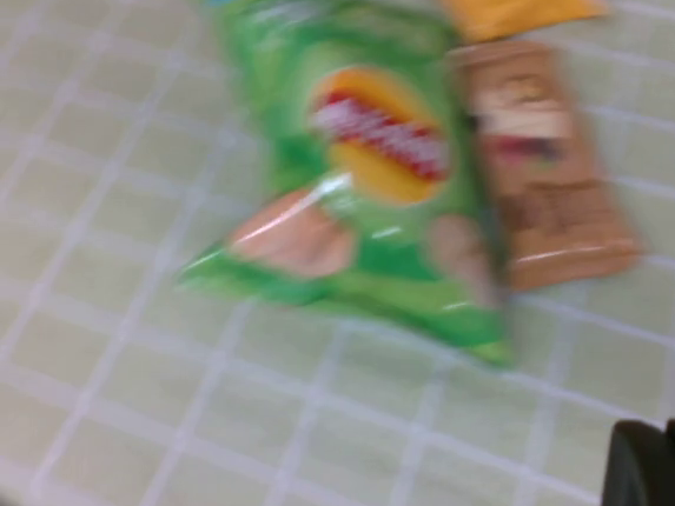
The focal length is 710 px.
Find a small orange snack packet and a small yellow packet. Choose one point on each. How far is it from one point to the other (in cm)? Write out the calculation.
Small orange snack packet: pixel (567, 231), depth ≈ 32.7 cm
Small yellow packet: pixel (488, 11), depth ≈ 38.3 cm
Offset across the image ≈ 12.4 cm
Depth offset = 38.3 − 32.7 = 5.6 cm
Total distance = √(offset across the image² + depth offset²) = √(12.4² + 5.6²) = 13.6 cm
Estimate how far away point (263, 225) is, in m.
0.278
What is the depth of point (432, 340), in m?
0.323
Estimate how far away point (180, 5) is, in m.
0.416
